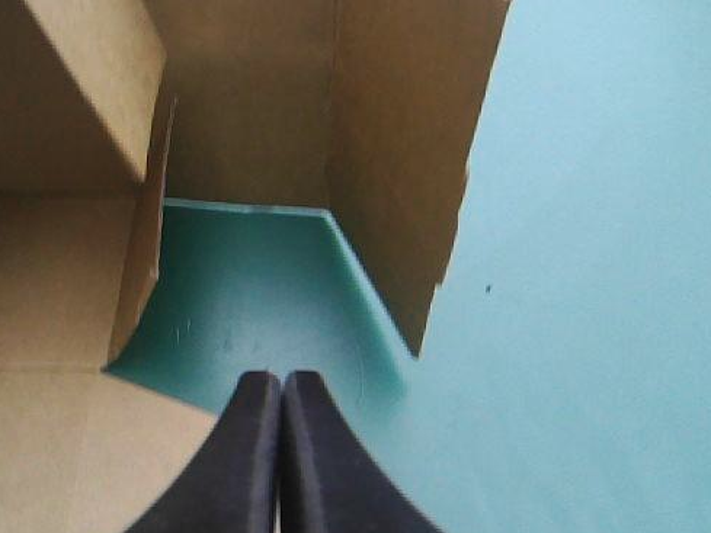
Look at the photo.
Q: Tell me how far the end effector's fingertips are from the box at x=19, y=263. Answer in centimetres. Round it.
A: That's about 28cm.
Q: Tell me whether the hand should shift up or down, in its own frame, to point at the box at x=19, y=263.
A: Move down.
